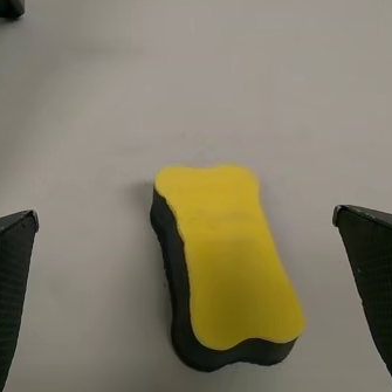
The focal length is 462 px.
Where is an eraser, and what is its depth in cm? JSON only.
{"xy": [225, 266], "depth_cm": 14.5}
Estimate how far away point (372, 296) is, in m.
0.088
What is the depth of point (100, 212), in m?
0.189
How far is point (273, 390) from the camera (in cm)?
14.5
